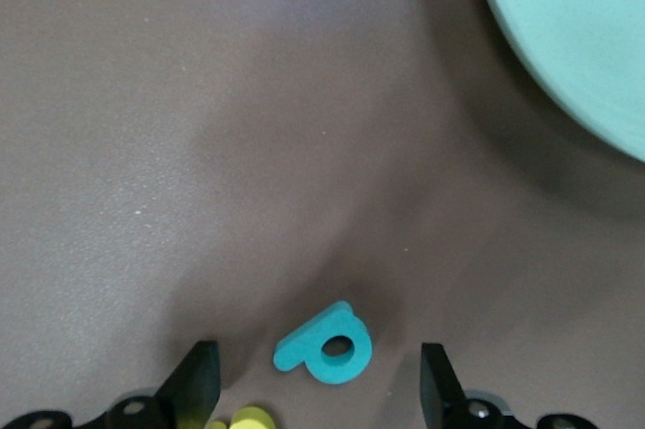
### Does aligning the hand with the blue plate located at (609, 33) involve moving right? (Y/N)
Y

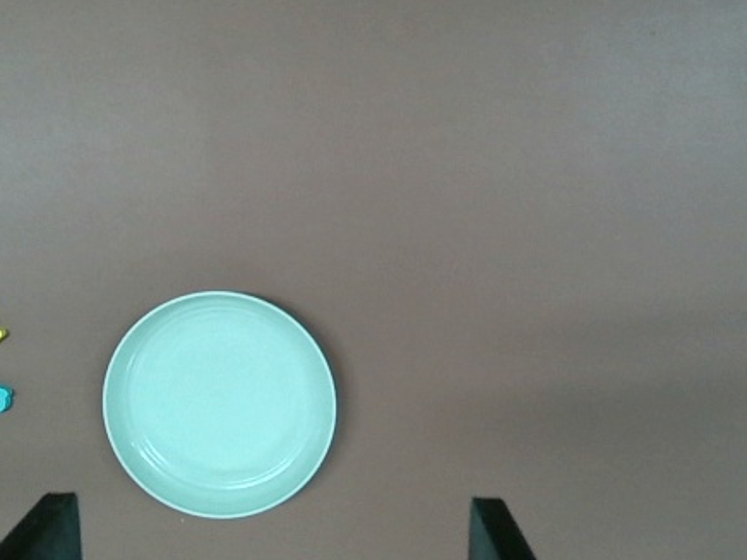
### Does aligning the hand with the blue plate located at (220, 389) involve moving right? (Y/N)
N

